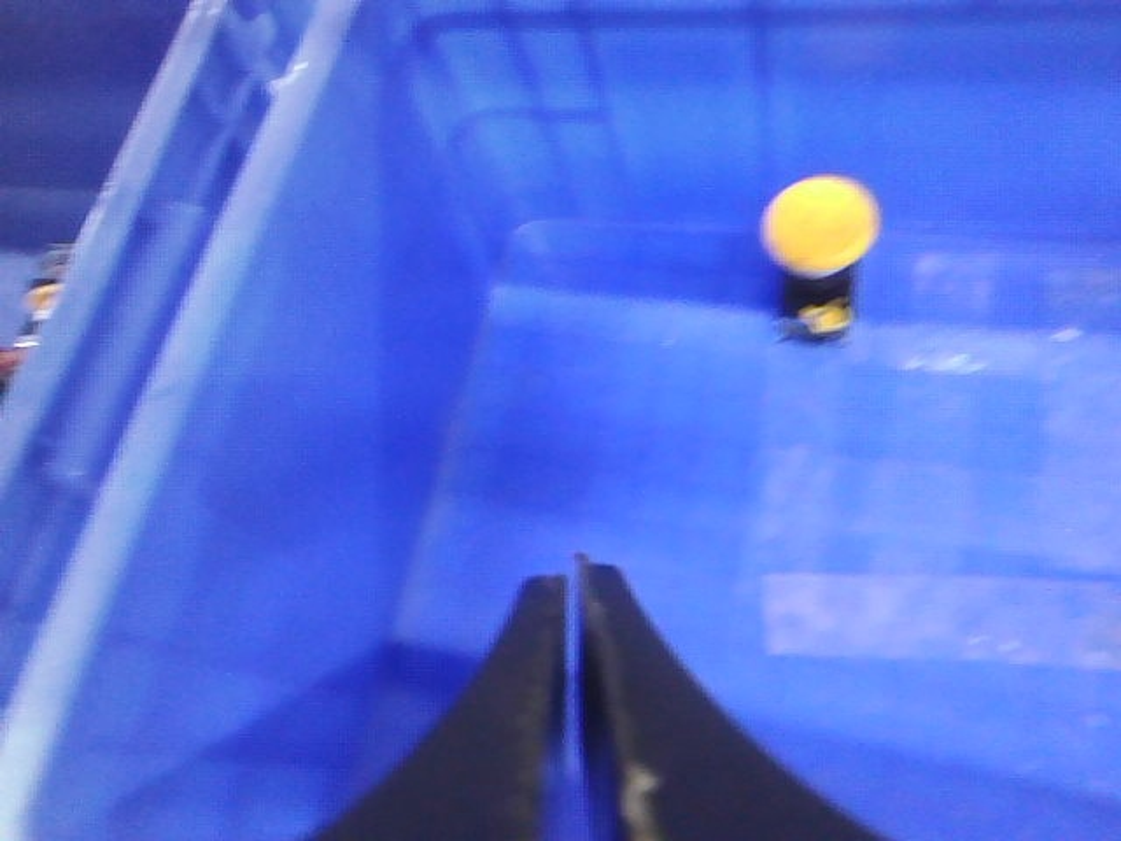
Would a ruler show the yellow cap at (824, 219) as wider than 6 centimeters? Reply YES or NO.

NO

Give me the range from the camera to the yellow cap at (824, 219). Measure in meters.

Around 0.314 meters.

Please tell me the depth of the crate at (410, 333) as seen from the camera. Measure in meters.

0.357 meters or so.

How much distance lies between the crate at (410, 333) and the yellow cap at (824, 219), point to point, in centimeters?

Around 16.7 centimeters, point to point.

